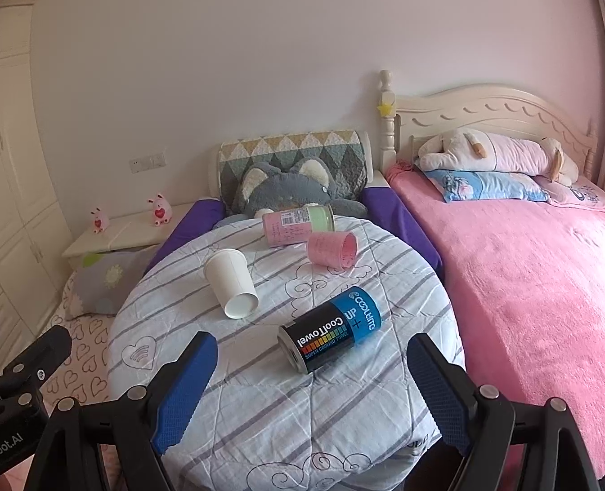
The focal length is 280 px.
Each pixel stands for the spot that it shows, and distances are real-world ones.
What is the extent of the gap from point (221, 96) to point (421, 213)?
1.097 metres

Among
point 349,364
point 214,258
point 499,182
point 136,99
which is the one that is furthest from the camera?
point 136,99

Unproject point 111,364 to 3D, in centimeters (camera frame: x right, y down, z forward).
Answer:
(-29.3, 17.5, 32.0)

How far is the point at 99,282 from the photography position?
104.6 centimetres

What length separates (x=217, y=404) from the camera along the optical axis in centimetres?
27.2

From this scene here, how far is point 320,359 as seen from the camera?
0.931 ft

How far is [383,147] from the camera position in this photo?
4.270 feet

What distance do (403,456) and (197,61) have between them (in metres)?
1.620

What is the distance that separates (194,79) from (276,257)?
121.2 cm

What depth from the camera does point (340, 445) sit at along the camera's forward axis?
22.1 centimetres

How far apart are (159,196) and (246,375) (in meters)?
1.291

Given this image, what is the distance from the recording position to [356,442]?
222mm

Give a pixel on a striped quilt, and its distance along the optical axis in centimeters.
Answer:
(271, 405), 26.8 centimeters

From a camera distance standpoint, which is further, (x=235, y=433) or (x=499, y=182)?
(x=499, y=182)

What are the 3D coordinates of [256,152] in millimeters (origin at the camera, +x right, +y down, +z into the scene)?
(-211, -429, 1219)

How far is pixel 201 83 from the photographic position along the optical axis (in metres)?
1.184

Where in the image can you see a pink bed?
(541,293)

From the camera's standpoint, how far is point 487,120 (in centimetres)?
115.8

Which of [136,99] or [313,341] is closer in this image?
[313,341]
